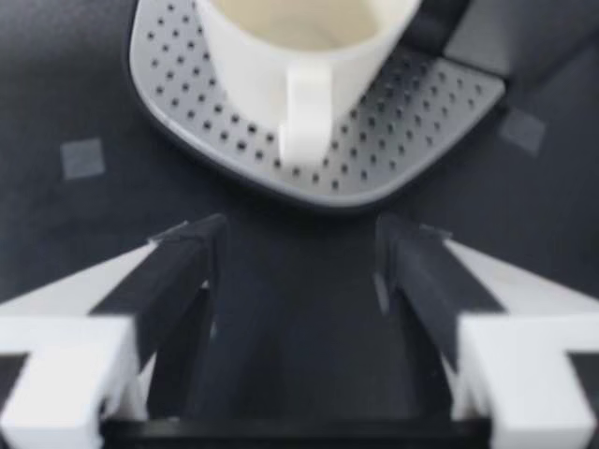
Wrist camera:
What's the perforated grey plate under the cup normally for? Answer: It holds a cup and lets spilled drips drain through the holes.
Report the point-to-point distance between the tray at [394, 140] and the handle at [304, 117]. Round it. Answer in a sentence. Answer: It's about 9 centimetres.
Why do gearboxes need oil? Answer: Oil cuts friction and wear between the gear teeth and helps carry heat away.
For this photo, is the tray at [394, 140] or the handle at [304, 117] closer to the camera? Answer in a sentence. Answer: It's the handle.
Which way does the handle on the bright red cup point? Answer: The cup is white, not red; its handle faces the gripper.
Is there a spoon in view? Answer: No, no spoon visible.
